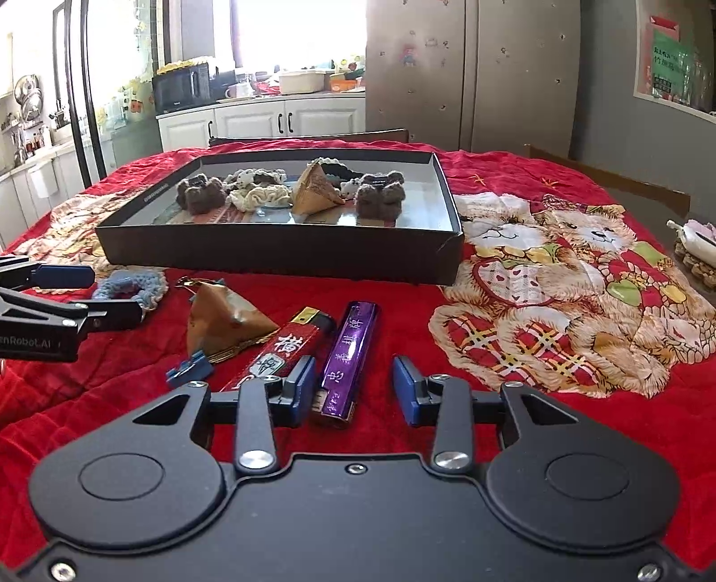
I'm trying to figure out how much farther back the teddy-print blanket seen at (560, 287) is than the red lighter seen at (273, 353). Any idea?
2.1 inches.

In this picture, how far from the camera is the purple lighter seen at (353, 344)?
6.9 inches.

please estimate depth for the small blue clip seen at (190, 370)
6.2 inches.

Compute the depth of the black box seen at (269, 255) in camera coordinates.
9.3 inches.

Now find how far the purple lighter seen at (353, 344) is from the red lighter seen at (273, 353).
1.7 inches.

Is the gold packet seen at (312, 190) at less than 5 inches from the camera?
No.

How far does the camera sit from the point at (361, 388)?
6.4 inches.

